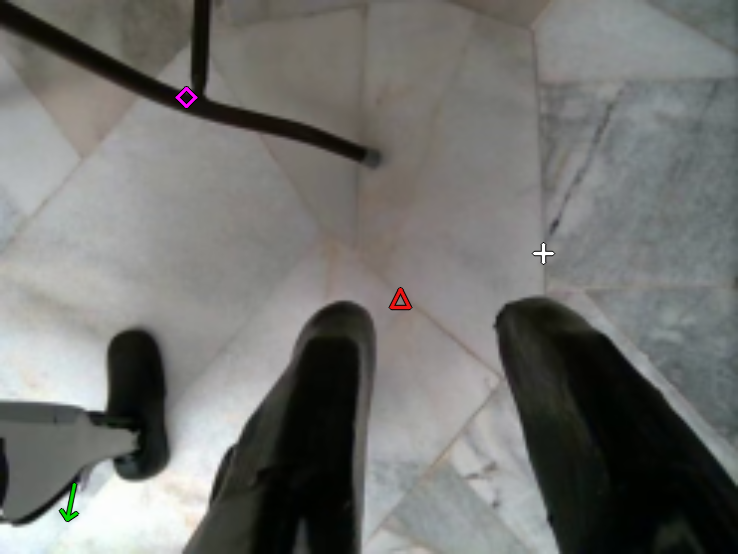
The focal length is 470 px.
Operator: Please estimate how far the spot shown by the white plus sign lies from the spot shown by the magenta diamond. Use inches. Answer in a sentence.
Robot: distance from the spot shown by the white plus sign to the spot shown by the magenta diamond is roughly 18.7 inches
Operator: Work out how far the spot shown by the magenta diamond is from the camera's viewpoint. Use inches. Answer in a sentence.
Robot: The spot shown by the magenta diamond is at a depth of 17.3 inches.
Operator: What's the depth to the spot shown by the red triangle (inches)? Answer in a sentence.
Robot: The spot shown by the red triangle has a depth from the camera of 24.9 inches.
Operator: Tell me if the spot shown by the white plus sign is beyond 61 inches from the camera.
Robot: No.
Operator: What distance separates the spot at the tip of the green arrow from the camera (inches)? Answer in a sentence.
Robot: From the lens, the spot at the tip of the green arrow is about 25.5 inches away.
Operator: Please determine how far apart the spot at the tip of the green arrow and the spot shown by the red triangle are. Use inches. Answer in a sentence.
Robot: Measured in 3D, the distance from the spot at the tip of the green arrow to the spot shown by the red triangle is 21.8 inches.
